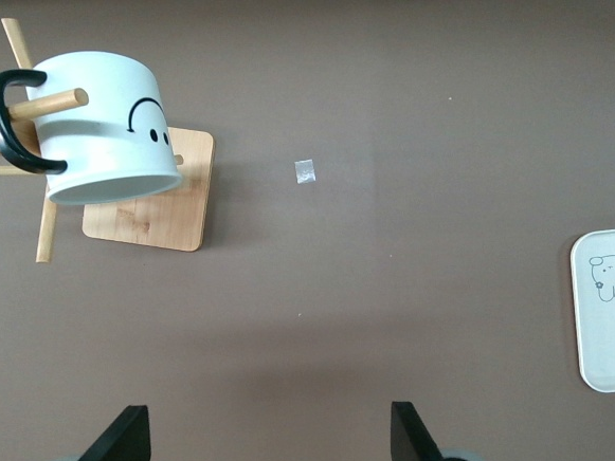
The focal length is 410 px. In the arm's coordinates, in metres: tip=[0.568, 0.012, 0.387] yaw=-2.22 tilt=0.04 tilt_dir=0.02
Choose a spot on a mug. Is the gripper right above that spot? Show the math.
Mug: pixel (106, 148)
Going straight down, the gripper lands at: (298, 287)
Gap right in the image ≈ -0.110 m
Gap up in the image ≈ 0.128 m
Image right, in the arm's axes = (cos(yaw), sin(yaw)) = (cos(-2.22), sin(-2.22)) = (-0.605, -0.797)
Image up, in the arm's axes = (-sin(yaw), cos(yaw)) = (0.797, -0.605)
Move = gap right × image right + gap up × image up = -0.110 × (-0.605, -0.797) + 0.128 × (0.797, -0.605) = (0.169, 0.010) m
Goal = tip + move = (0.568, 0.012) + (0.169, 0.010) = (0.737, 0.022) m
Length of the move = √(0.169² + 0.010²) = 0.169 m
Lined up (within 0.02 m)? 0.169 ≥ 0.02, so no
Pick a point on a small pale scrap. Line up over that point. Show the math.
Small pale scrap: pixel (306, 174)
Going straight down, the gripper lands at: (298, 287)
Gap right in the image ≈ 0.014 m
Gap up in the image ≈ 0.151 m
Image right, in the arm's axes = (cos(yaw), sin(yaw)) = (cos(-2.22), sin(-2.22)) = (-0.605, -0.797)
Image up, in the arm's axes = (-sin(yaw), cos(yaw)) = (0.797, -0.605)
Move = gap right × image right + gap up × image up = 0.014 × (-0.605, -0.797) + 0.151 × (0.797, -0.605) = (0.112, -0.103) m
Goal = tip + move = (0.568, 0.012) + (0.112, -0.103) = (0.680, -0.091) m
Length of the move = √(0.112² + (-0.103)²) = 0.152 m
Lined up already (within 0.02 m)? 0.152 ≥ 0.02, so no
